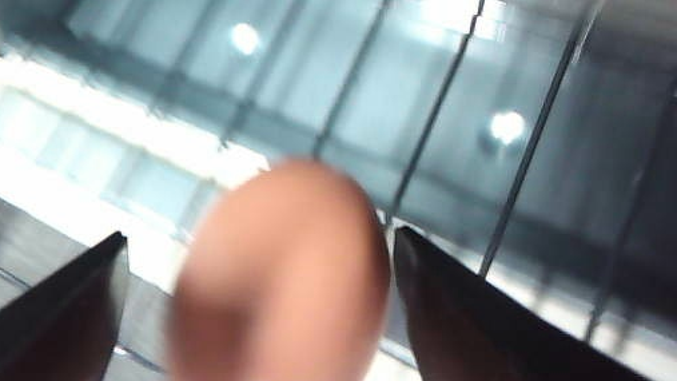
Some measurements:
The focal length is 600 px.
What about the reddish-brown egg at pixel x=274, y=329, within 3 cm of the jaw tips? Yep
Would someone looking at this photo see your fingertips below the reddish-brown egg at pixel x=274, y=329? Nope
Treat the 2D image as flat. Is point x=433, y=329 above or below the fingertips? Below
